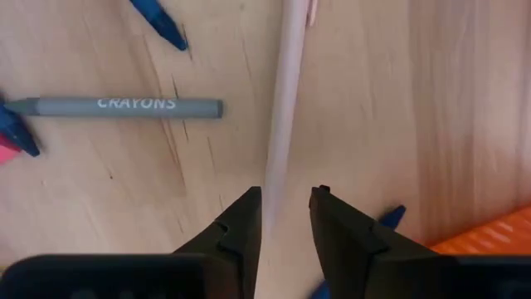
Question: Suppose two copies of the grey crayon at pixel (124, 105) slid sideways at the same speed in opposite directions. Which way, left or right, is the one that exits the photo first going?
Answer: left

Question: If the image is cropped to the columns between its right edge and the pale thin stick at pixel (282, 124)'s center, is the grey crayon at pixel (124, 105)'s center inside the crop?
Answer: no

